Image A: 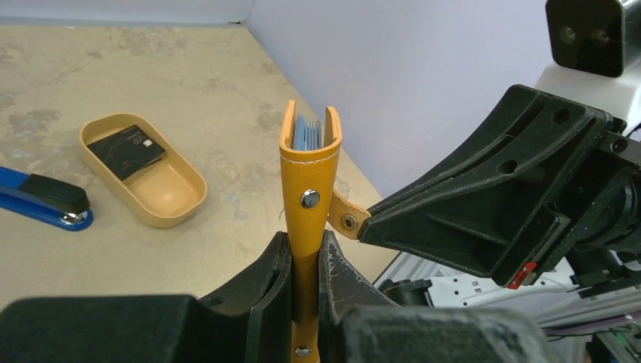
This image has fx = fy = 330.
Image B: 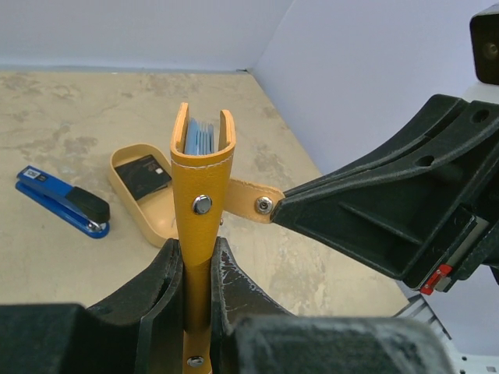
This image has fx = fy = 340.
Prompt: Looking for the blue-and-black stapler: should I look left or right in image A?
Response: Left

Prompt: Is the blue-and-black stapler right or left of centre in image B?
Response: Left

